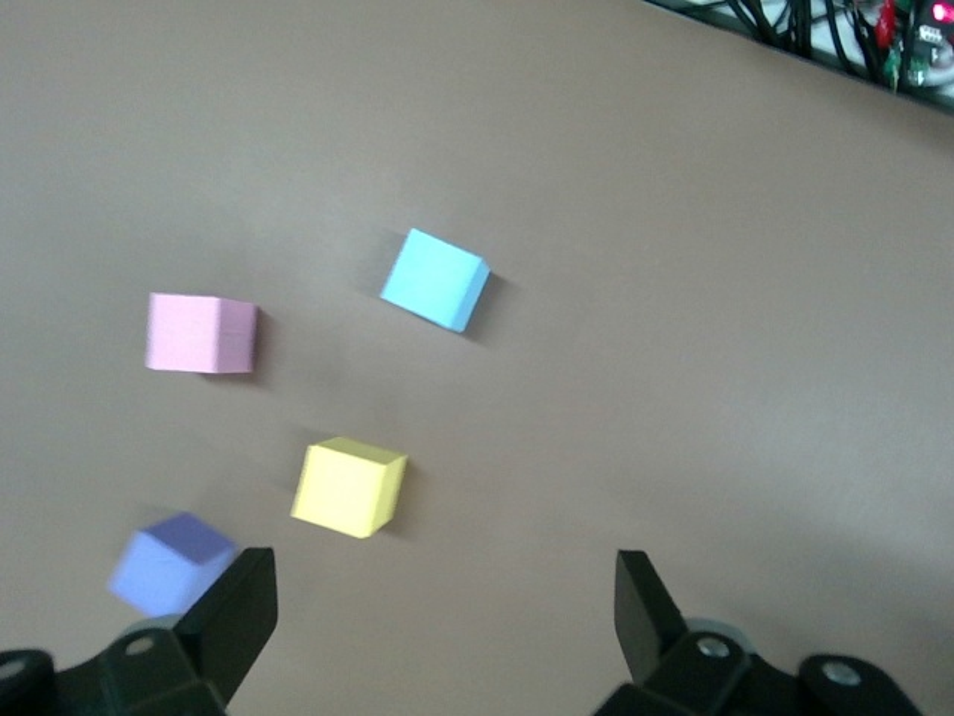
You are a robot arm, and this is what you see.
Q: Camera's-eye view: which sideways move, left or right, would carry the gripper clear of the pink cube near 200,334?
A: right
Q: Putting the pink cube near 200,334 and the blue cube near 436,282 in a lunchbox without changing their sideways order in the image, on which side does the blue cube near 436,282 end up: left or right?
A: right
